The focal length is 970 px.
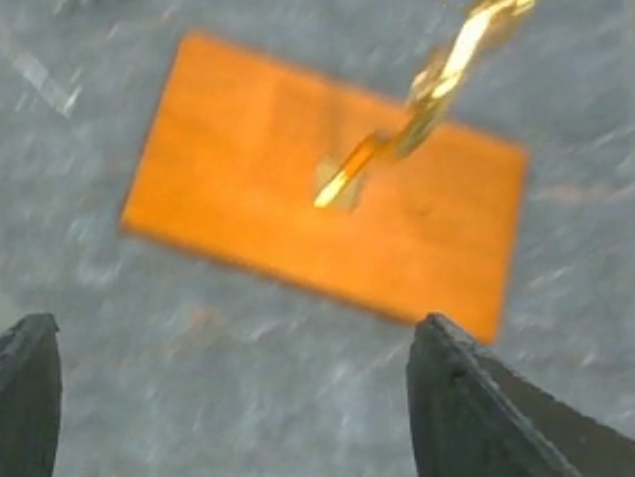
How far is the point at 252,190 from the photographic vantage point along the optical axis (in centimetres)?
51.8

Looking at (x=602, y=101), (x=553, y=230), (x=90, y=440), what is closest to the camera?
(x=90, y=440)

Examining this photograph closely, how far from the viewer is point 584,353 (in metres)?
0.569

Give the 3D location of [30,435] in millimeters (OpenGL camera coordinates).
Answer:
(-37, -25, -122)

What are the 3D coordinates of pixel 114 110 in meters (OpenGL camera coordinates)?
(-0.114, 0.072, -0.531)

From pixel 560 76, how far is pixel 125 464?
0.361 meters

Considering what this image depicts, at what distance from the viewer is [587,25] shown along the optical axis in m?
0.642

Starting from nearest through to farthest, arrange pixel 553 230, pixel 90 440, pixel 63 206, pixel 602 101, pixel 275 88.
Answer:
1. pixel 90 440
2. pixel 63 206
3. pixel 275 88
4. pixel 553 230
5. pixel 602 101

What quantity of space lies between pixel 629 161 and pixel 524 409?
546 millimetres

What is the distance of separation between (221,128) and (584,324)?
24.0 cm

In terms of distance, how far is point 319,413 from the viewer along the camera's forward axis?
51.3 centimetres

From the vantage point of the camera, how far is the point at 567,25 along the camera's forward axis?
63.7 cm

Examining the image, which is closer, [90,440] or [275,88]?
[90,440]

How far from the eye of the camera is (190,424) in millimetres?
492

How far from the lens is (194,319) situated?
0.509m

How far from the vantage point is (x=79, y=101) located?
0.527 m

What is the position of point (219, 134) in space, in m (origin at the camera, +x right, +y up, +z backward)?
(-0.054, 0.057, -0.522)

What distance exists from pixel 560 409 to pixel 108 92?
1.516 ft

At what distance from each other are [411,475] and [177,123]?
226mm

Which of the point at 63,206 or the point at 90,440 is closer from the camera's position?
the point at 90,440

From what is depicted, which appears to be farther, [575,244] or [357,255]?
[575,244]

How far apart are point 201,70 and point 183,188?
0.071 metres

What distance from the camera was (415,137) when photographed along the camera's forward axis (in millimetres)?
404
